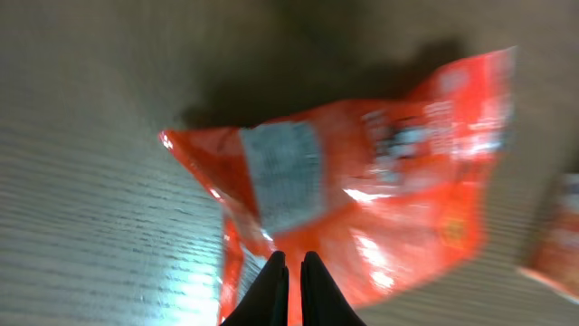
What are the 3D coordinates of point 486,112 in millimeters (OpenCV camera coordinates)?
(97, -25, 145)

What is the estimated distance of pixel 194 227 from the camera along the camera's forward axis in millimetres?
150

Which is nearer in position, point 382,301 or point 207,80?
point 207,80

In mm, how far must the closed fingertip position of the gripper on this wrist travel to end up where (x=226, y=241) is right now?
66

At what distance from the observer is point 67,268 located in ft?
0.46

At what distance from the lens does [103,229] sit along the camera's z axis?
0.14 m

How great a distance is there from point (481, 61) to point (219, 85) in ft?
0.42

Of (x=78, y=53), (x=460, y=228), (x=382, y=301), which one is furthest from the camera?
(x=382, y=301)

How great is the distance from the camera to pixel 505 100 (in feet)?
0.59

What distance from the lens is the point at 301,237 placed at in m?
0.13

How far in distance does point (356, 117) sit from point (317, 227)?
0.05 meters

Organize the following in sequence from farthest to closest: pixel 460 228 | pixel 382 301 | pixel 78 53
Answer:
pixel 382 301
pixel 460 228
pixel 78 53

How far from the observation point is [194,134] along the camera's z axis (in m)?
0.13

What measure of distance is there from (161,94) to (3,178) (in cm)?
7.8

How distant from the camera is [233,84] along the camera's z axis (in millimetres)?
145

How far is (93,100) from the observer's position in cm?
13.3

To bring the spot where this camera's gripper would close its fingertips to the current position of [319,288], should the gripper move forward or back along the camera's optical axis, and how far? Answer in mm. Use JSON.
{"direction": "back", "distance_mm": 27}

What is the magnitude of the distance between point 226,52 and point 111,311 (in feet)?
0.46

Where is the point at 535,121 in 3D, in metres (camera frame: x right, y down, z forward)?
(0.156, -0.027, 0.187)

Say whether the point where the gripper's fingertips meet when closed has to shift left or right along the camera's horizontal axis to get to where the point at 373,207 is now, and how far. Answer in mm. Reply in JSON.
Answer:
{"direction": "right", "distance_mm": 38}

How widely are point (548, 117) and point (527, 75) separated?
1.28 inches

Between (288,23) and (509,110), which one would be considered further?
(509,110)

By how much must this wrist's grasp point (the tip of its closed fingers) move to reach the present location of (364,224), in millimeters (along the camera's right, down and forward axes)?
(35, -5, 42)

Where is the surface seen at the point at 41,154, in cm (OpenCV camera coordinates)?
(-11.3, -0.4, 13.1)

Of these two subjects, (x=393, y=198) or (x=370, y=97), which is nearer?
(x=393, y=198)

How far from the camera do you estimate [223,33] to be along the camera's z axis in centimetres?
14.1

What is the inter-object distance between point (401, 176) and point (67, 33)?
0.16 m
